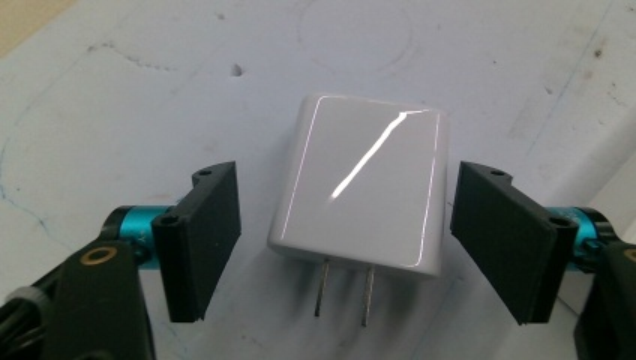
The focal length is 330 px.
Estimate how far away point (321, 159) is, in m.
0.09
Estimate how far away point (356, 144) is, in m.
0.09
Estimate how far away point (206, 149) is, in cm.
11.8
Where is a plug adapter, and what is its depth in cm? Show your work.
Pixel: (359, 218)
Edges: (279, 201), (443, 221)
Apparent span = √((443 − 279)² + (221 − 201)²) = 165 px
Physical span ≈ 4.2 cm
Depth = focal length × physical span ÷ apparent span = 330 × 4.2 ÷ 165 = 8.4 cm
